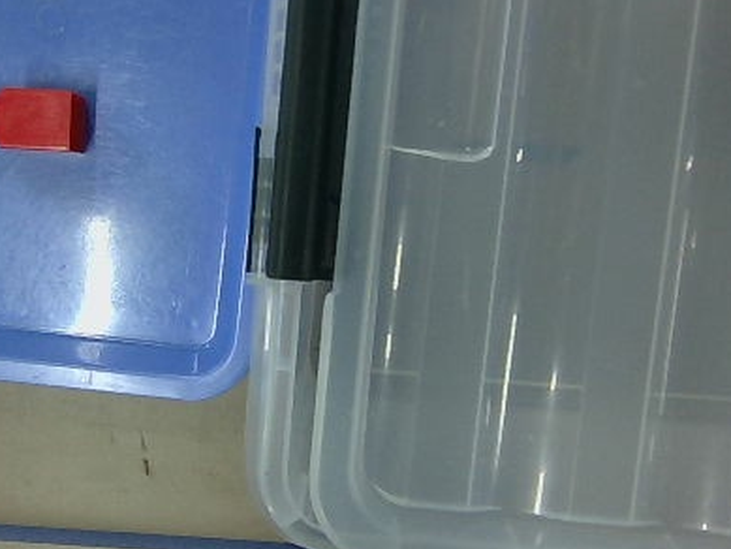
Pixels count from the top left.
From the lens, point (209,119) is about 0.47 m away.
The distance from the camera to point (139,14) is 0.46 m.
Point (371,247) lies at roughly 0.31 m from the camera.
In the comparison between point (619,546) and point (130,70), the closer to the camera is point (619,546).
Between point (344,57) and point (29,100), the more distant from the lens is point (29,100).
